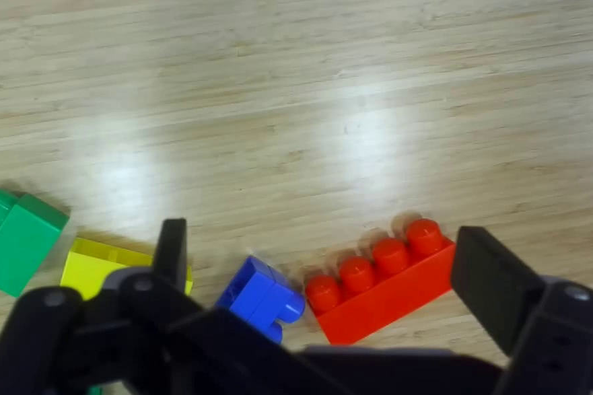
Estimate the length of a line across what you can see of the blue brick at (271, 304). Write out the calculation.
Actual span ≈ 6.3 cm
Edge pixels: (232, 279), (296, 320)
Span in pixels = √((296 − 232)² + (320 − 279)²) = 76 px
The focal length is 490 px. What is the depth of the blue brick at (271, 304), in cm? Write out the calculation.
Distance = focal length × actual span ÷ span in pixels = 490 × 6.3 ÷ 76 = 40.6 cm
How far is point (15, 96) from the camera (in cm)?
35.7
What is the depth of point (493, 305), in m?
0.14
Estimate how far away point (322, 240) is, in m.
0.42
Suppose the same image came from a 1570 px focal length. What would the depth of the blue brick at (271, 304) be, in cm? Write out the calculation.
Distance = focal length × actual span ÷ span in pixels = 1570 × 6.3 ÷ 76 = 130.1 cm
